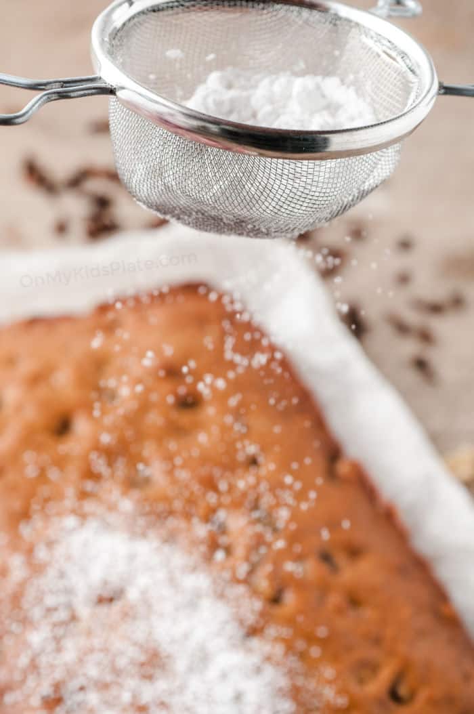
(1) Which is closer to the camera if you compare the spot at pixel (160, 229) and the spot at pixel (150, 463)? Reply in plain English.
Solution: The spot at pixel (150, 463), it seems.
(2) Which is closer to the camera if you compare the powdered sugar in sieve seen at (280, 100) and the spot at pixel (439, 291)? Reply in plain English.
Solution: The powdered sugar in sieve seen at (280, 100), it seems.
(3) What is the depth value of the spot at pixel (395, 194)? (Unit: m) Reply in plain English.
Solution: 0.402 m or so.
(4) Between the spot at pixel (395, 194) and the powdered sugar in sieve seen at (280, 100), what's the distance? (Unit: m) Reply in plain English.
Solution: approx 0.141 m
(5) Tell me the distance between the spot at pixel (439, 291) and the spot at pixel (150, 463). (Unit: m) Reply in plain English.
Solution: Straight line: 0.121 m.
